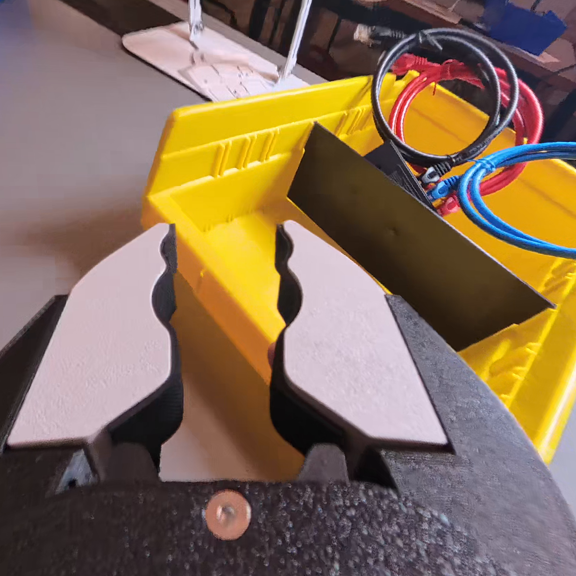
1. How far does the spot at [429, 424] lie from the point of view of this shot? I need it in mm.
approximately 72 mm
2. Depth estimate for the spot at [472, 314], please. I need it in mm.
approximately 283 mm
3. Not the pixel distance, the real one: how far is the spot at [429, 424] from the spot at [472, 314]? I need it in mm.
approximately 232 mm
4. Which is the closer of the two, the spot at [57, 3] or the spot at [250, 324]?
the spot at [250, 324]
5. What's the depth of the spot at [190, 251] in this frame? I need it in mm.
approximately 202 mm
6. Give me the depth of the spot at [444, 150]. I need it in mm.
approximately 372 mm
